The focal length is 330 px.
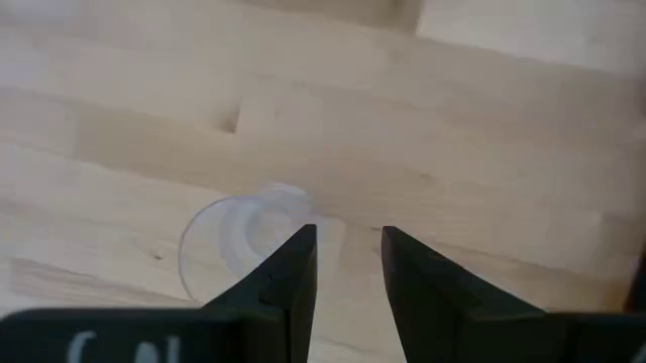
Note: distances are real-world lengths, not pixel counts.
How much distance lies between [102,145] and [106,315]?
272 mm

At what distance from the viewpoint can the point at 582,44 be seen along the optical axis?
217 millimetres

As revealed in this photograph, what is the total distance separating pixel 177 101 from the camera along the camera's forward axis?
248 mm

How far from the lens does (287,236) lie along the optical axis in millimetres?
251

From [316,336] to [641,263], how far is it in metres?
0.239

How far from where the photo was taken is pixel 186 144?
25.1 cm

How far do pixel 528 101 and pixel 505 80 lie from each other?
0.022 m

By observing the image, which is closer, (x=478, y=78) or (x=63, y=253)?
(x=478, y=78)

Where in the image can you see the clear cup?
[237,242]

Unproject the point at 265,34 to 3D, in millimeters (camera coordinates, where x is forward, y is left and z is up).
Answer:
(237, 40, 106)

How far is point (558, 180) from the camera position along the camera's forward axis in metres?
0.228

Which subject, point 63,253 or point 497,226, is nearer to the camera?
point 497,226

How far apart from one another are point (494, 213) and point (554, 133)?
6.8 cm

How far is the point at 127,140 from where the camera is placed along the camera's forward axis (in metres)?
0.255

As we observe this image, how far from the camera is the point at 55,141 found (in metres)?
0.261

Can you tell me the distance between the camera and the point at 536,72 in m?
0.222

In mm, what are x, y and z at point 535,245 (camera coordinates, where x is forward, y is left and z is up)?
(234, -154, -47)
